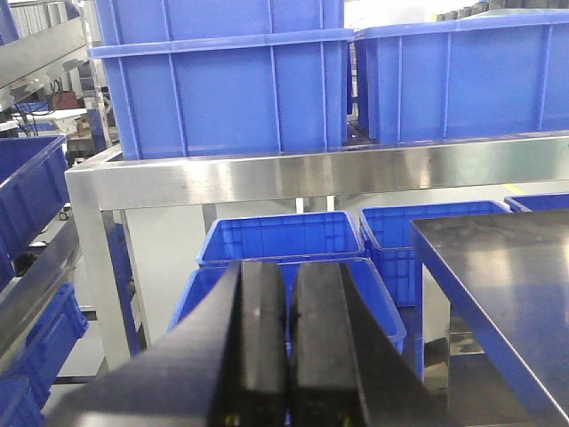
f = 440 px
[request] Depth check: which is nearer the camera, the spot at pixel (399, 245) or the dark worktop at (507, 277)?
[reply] the dark worktop at (507, 277)
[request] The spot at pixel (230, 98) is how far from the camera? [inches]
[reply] 23.6 in
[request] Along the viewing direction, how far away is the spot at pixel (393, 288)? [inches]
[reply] 45.6 in
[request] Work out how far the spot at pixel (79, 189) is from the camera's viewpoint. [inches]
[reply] 22.9 in
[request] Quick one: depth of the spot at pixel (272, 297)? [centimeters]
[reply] 10.4 cm
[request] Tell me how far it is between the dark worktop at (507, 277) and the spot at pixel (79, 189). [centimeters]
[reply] 51.7 cm
